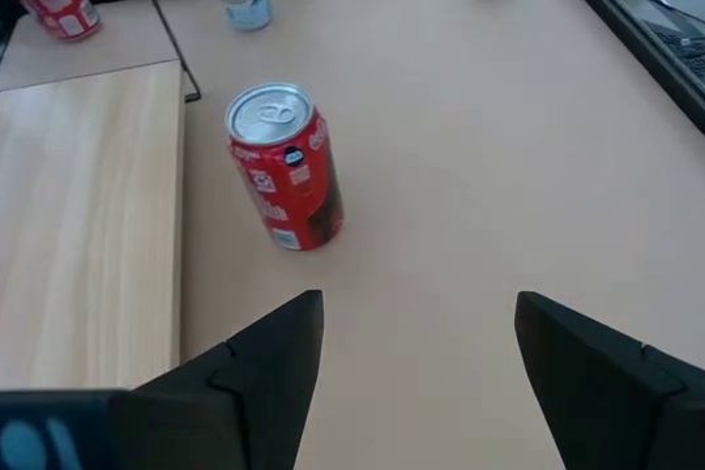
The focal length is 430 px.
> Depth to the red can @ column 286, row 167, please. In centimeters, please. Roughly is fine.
Approx. 25 cm
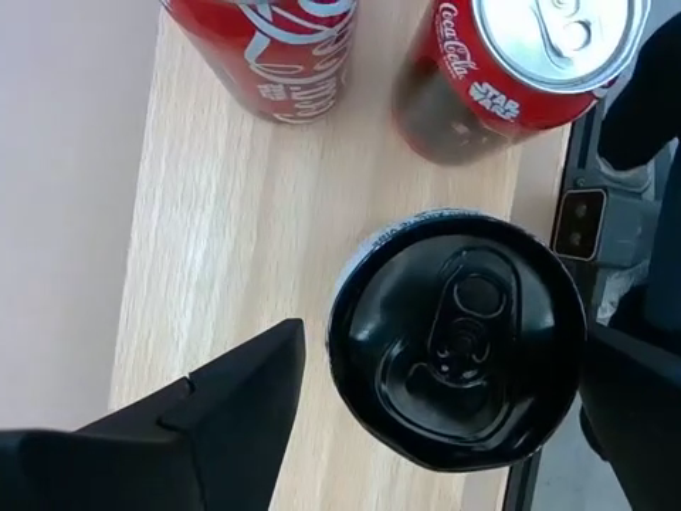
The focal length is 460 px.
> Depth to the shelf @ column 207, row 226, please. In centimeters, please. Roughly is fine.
Approx. 24 cm
